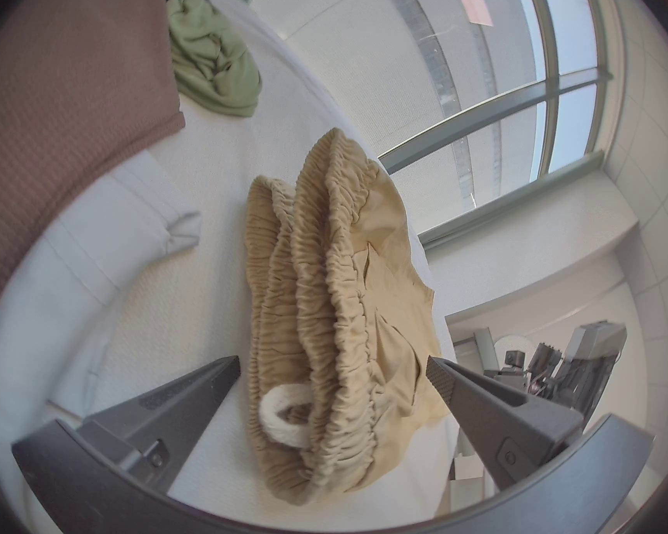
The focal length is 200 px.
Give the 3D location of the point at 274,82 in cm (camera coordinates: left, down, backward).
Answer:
(8.1, -25.5, -20.7)

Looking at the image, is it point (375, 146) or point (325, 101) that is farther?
point (375, 146)

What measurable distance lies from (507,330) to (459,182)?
1.756 metres

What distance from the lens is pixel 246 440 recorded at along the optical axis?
6.2 cm

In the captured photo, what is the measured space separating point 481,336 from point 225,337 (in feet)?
8.393

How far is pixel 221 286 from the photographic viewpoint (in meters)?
0.080

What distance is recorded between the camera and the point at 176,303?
62 millimetres

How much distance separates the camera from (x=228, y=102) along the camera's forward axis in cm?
10.3

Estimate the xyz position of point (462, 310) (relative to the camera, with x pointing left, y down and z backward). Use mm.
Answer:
(-1234, 419, -1721)

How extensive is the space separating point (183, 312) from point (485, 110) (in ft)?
5.792

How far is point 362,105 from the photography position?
100.0 cm

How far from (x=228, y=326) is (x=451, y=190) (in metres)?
2.022

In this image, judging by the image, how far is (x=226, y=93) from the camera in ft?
0.320

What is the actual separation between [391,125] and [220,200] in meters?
1.458

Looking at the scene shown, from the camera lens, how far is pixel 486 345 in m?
1.792

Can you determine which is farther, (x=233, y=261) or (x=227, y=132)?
(x=227, y=132)

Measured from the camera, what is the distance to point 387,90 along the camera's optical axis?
3.031ft

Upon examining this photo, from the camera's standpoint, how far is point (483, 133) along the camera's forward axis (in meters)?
1.096

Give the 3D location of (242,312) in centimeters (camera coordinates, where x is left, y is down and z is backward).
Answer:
(4.2, 2.1, -8.5)

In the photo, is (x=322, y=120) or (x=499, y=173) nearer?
(x=322, y=120)

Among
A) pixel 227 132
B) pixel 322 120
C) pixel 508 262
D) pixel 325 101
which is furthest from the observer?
pixel 508 262

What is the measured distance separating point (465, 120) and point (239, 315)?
166.5 cm

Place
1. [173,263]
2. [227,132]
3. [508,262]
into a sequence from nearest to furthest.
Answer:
[173,263], [227,132], [508,262]
